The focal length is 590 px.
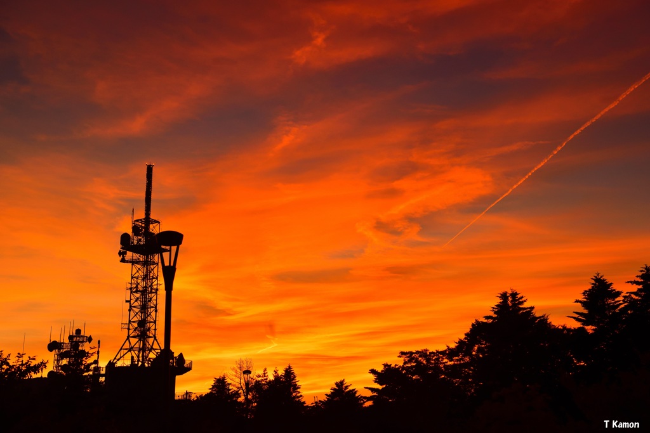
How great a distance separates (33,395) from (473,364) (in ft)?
156

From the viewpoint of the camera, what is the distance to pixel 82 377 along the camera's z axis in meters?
43.0

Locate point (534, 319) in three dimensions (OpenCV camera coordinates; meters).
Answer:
(23.73, 11.63, 67.00)

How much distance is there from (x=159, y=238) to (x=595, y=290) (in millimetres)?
45278

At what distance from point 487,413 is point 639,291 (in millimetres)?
35603

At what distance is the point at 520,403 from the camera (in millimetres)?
32469

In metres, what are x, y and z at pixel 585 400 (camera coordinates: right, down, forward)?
(12.92, 9.16, 29.38)

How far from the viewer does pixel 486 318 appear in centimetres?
6912

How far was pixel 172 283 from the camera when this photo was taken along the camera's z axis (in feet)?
156

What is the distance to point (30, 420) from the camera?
3030 cm

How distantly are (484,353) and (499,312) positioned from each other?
16.4 feet

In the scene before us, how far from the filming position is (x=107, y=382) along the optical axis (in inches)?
3118

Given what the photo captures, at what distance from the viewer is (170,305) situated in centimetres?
4653

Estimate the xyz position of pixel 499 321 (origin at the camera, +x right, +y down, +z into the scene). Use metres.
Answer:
(19.62, 11.86, 66.69)

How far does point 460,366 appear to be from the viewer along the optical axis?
77000mm

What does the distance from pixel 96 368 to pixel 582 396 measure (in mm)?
62154

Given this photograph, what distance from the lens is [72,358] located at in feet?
173
